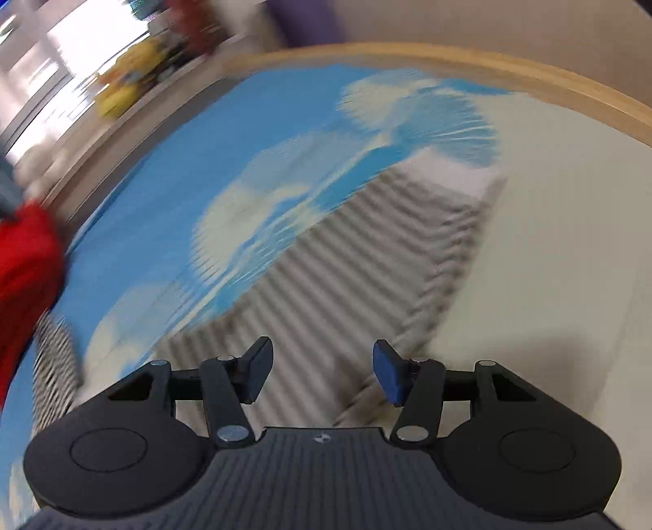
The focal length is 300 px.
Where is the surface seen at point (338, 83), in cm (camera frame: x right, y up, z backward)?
(2.3, 39.4, -53.6)

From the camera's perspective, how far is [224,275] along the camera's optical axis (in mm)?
365

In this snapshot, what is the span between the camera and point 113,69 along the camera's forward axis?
795 mm

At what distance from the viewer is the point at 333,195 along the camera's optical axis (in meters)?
0.363

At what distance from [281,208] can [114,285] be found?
1.191 feet

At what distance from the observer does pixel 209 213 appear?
17.81 inches

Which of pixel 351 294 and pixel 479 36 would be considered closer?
pixel 351 294

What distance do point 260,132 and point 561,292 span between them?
0.558 m

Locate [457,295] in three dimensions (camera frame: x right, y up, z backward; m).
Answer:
(0.111, -0.017, -0.243)

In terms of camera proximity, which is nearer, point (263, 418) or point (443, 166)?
point (263, 418)

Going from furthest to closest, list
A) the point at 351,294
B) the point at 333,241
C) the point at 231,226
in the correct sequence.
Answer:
the point at 231,226 > the point at 333,241 > the point at 351,294

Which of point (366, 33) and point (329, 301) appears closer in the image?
point (329, 301)

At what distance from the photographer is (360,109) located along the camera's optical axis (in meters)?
0.452

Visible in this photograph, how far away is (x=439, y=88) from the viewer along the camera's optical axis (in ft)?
1.334

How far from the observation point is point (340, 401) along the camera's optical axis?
0.215 metres

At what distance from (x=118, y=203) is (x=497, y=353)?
901 mm

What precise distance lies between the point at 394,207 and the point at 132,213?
61.3cm

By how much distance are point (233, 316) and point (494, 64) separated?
54.1 cm

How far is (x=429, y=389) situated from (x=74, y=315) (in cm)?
71.8

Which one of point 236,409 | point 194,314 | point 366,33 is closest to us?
point 236,409

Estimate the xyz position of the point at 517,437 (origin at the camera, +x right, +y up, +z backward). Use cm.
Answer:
(4.1, -3.5, -4.9)

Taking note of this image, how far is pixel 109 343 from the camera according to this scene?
15.46 inches

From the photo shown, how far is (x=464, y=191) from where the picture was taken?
293 millimetres
